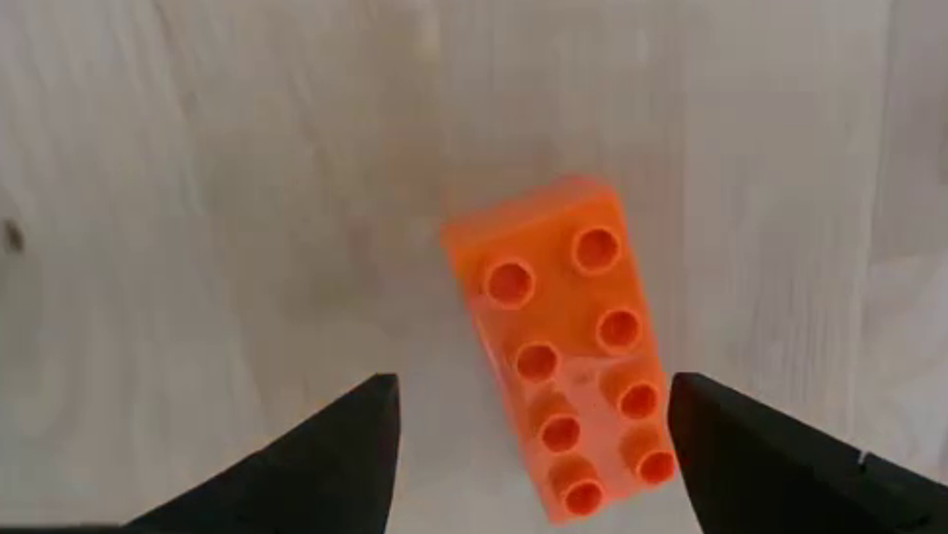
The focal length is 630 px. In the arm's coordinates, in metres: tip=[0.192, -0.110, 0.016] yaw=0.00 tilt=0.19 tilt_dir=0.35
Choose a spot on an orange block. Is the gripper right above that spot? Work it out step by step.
Orange block: at (573, 373)
Where the gripper would land: (531, 388)
Error right in the image ≈ 0.008 m
Error up in the image ≈ 0.002 m
Image right, in the arm's axes = (cos(yaw), sin(yaw)) = (cos(0.00), sin(0.00)) = (1.000, 0.000)
Image up, in the arm's axes = (-sin(yaw), cos(yaw)) = (0.000, 1.000)
Move = error right × image right + error up × image up = 0.008 × (1.000, 0.000) + 0.002 × (0.000, 1.000) = (0.008, 0.002) m
Goal = tip + move = (0.192, -0.110) + (0.008, 0.002) = (0.200, -0.108) m
Length of the move = √(0.008² + 0.002²) = 0.008 m
Lined up (within 0.02 m)? 0.008 < 0.02, so yes
